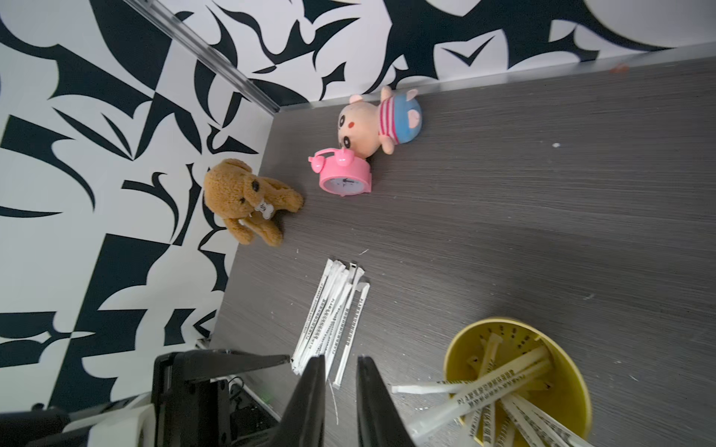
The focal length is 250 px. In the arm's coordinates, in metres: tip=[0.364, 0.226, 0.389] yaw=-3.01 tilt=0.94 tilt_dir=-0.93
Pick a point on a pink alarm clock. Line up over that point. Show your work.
Pink alarm clock: pixel (344, 178)
Going straight down, the gripper lands at: (346, 368)
Error right in the picture ≈ -0.182 m
Error up in the picture ≈ 0.246 m
Picture right, in the arm's axes = (cos(yaw), sin(yaw)) = (cos(-3.01), sin(-3.01)) = (-0.991, -0.131)
Picture up, in the arm's axes = (-sin(yaw), cos(yaw)) = (0.131, -0.991)
Move = error right × picture right + error up × picture up = -0.182 × (-0.991, -0.131) + 0.246 × (0.131, -0.991) = (0.213, -0.220) m
New position = tip + move = (0.364, 0.226) + (0.213, -0.220) = (0.577, 0.006) m
Length of the move = √(0.213² + (-0.220)²) = 0.306 m
Lined up before the move (within 0.02 m)? 0.306 ≥ 0.02, so no
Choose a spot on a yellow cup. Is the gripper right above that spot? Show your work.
Yellow cup: pixel (574, 380)
Going straight down, the gripper lands at: (346, 368)
Error right in the picture ≈ 0.089 m
Error up in the picture ≈ -0.035 m
Picture right, in the arm's axes = (cos(yaw), sin(yaw)) = (cos(-3.01), sin(-3.01)) = (-0.991, -0.131)
Picture up, in the arm's axes = (-sin(yaw), cos(yaw)) = (0.131, -0.991)
Move = error right × picture right + error up × picture up = 0.089 × (-0.991, -0.131) + (-0.035) × (0.131, -0.991) = (-0.093, 0.023) m
New position = tip + move = (0.364, 0.226) + (-0.093, 0.023) = (0.271, 0.249) m
Length of the move = √((-0.093)² + 0.023²) = 0.096 m
Lined up (within 0.02 m)? 0.096 ≥ 0.02, so no
